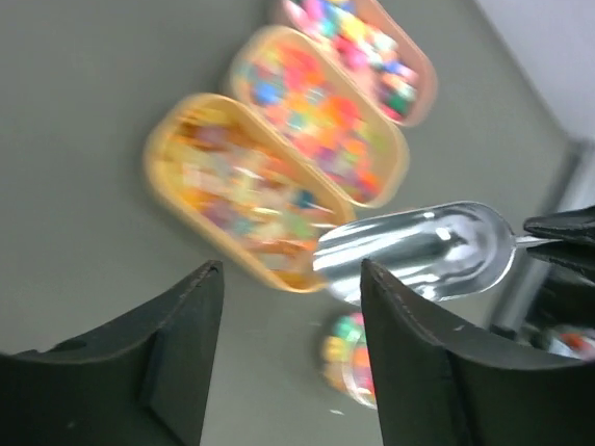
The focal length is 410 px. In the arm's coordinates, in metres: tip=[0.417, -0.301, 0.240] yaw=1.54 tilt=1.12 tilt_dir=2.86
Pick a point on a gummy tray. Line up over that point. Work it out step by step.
Gummy tray: at (369, 9)
Where the gripper would land: (176, 284)
Offset right in the picture: about 0.179 m
Offset up in the picture: about 0.293 m
Picture right, in the arm's axes = (cos(yaw), sin(yaw)) = (cos(1.54), sin(1.54)) = (0.031, 1.000)
Picture up, in the arm's axes = (-sin(yaw), cos(yaw)) = (-1.000, 0.031)
Move = offset right * picture right + offset up * picture up = 0.179 * (0.031, 1.000) + 0.293 * (-1.000, 0.031) = (-0.287, 0.188) m
Goal = tip + move = (0.417, -0.301) + (-0.287, 0.188) = (0.130, -0.113) m
Length of the move = sqrt((-0.287)^2 + 0.188^2) = 0.343 m
Already lined up (within 0.02 m)? 0.343 >= 0.02, so no
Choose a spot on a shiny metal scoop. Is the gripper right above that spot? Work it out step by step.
Shiny metal scoop: at (450, 251)
Where the gripper would land: (176, 284)
Offset right in the picture: about 0.126 m
Offset up in the picture: about 0.018 m
Picture right, in the arm's axes = (cos(yaw), sin(yaw)) = (cos(1.54), sin(1.54)) = (0.031, 1.000)
Picture up, in the arm's axes = (-sin(yaw), cos(yaw)) = (-1.000, 0.031)
Move = offset right * picture right + offset up * picture up = 0.126 * (0.031, 1.000) + 0.018 * (-1.000, 0.031) = (-0.014, 0.127) m
Goal = tip + move = (0.417, -0.301) + (-0.014, 0.127) = (0.403, -0.174) m
Length of the move = sqrt((-0.014)^2 + 0.127^2) = 0.128 m
Lined up (within 0.02 m)? 0.128 >= 0.02, so no
